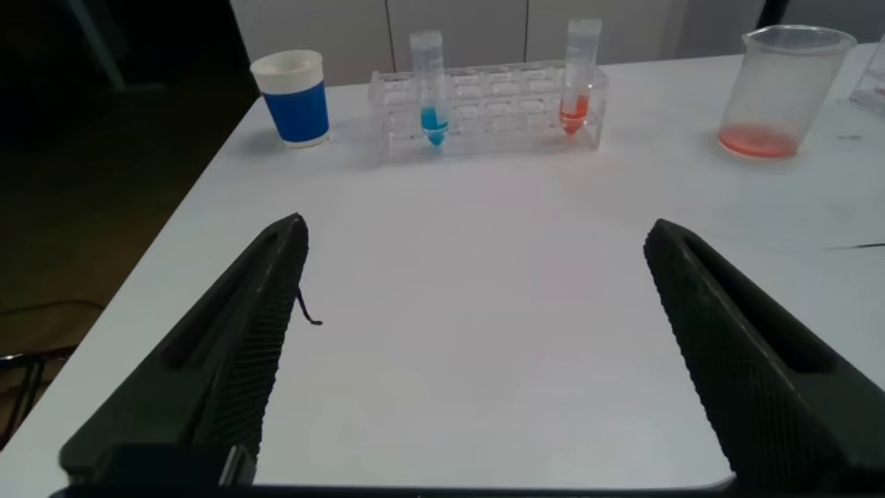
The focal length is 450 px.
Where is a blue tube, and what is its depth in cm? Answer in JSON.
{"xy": [430, 101], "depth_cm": 45.6}
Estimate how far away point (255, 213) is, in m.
0.431
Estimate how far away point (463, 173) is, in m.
0.456
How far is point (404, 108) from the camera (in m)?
0.463
